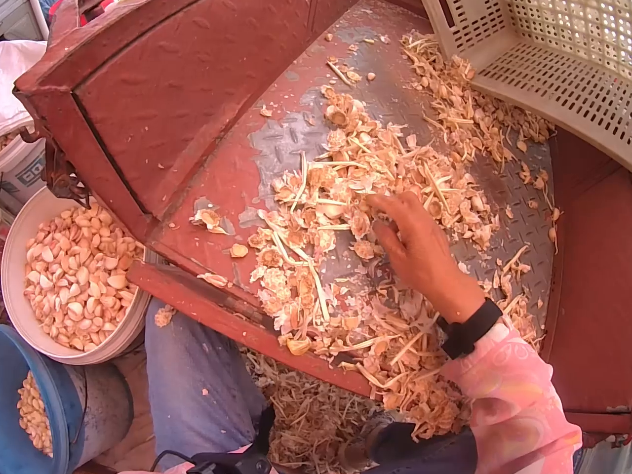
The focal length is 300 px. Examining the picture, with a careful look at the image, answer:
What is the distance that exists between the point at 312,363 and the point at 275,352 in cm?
4.3

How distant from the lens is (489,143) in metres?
0.505

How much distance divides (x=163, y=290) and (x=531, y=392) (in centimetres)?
38.4

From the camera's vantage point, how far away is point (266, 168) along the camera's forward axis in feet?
1.261

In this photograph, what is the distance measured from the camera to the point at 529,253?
0.450m

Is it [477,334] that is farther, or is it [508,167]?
[508,167]

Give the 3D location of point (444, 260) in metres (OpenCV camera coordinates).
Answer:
(0.134, 0.024, 0.294)

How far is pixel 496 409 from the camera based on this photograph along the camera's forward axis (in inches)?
8.74

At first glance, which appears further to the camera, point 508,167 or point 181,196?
point 508,167

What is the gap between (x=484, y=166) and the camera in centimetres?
49.4

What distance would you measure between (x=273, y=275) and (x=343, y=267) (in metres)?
0.087

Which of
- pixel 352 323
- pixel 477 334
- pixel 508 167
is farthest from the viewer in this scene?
pixel 508 167

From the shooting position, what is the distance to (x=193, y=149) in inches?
12.38

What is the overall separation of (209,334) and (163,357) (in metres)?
0.073

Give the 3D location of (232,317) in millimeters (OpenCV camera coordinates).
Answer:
(-88, 86, 306)

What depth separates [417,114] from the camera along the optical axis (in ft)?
1.637

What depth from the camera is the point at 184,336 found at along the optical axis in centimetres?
34.9

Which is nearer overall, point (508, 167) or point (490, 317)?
point (490, 317)

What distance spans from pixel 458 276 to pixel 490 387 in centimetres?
12.0

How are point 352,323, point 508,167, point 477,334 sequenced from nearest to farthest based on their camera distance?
1. point 477,334
2. point 352,323
3. point 508,167

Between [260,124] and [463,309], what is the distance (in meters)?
0.346

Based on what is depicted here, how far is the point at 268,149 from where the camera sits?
393 millimetres

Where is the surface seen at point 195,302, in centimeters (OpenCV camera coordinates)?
(-12.7, 7.0, 30.0)
